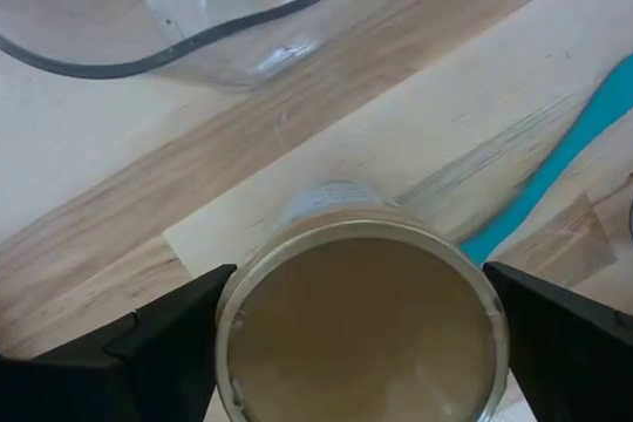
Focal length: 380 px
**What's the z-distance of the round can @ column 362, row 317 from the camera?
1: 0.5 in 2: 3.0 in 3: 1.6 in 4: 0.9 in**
2

